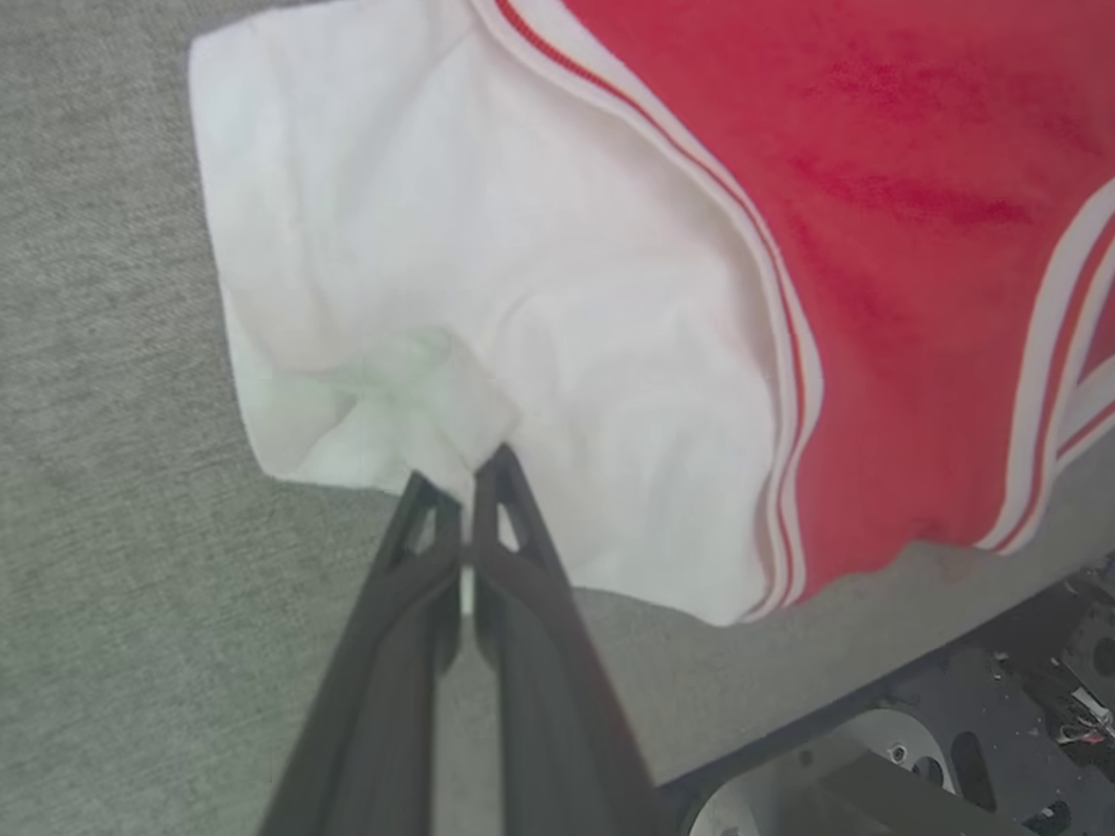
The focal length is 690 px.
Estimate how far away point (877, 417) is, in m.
0.149
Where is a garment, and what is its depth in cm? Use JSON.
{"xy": [767, 215], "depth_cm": 14.1}
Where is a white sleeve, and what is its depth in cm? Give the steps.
Location: (487, 268)
Endpoints: (232, 354), (750, 265)
Size in pixels = √((750 − 232)² + (354 − 265)²) = 526 px
Physical size ≈ 10.4 cm
Depth = focal length × physical size ÷ size in pixels = 690 × 10.4 ÷ 526 = 13.6 cm
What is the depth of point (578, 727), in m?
0.061
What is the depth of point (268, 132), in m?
0.125
